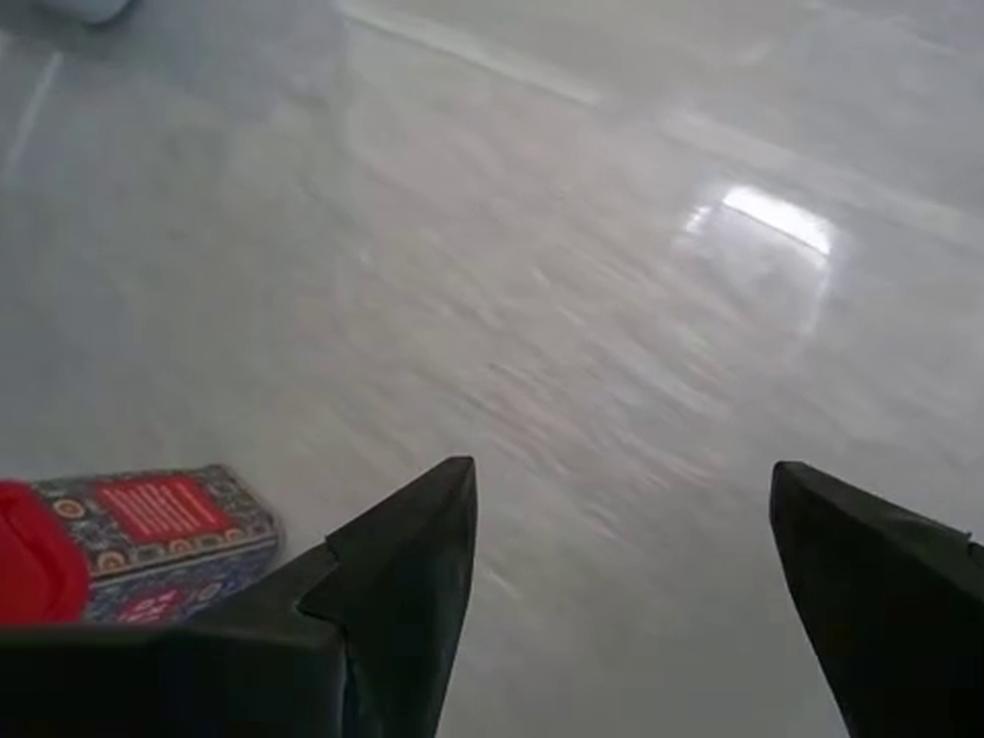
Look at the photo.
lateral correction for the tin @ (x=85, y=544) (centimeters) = left 14.4
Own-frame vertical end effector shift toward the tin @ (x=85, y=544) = down
